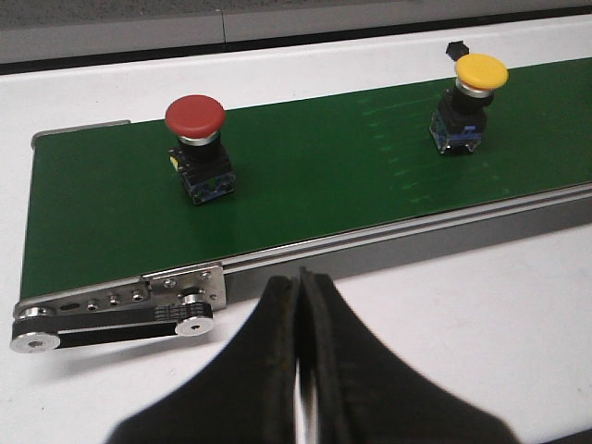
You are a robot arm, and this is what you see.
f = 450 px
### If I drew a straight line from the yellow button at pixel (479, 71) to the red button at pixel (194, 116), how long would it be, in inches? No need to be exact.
Approximately 8in.

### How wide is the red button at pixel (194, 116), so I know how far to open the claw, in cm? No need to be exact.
Approximately 4cm.

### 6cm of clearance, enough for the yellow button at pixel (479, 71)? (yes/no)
Yes.

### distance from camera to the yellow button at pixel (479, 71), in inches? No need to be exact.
Approximately 13in.

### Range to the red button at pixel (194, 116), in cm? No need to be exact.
Approximately 29cm.

